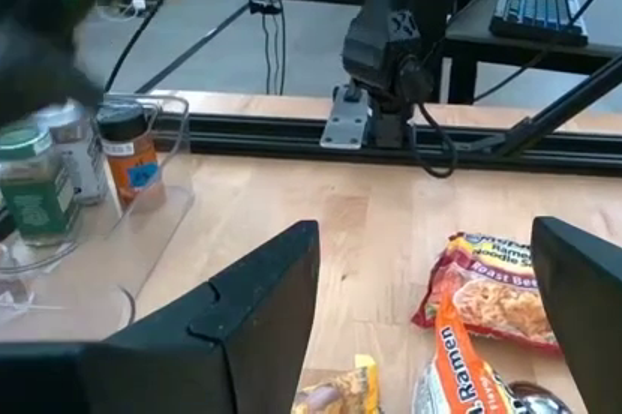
hmm, the black cap... left of my hand or right?
left
In the image, to point at the Beef Flavor ramen packet near (484, 264), up or down for the end effector?
down
L/R offset to the Beef Flavor ramen packet near (484, 264) from the tips? Answer in centimetres.
right by 7.6 cm
Along the approach vector, what's the offset from the TCP to the Beef Flavor ramen packet near (484, 264)? Answer in centimetres.
24.3 cm
Along the gripper's pointing direction, would the black cap lie beyond a 53 cm advance? Yes or no?
no
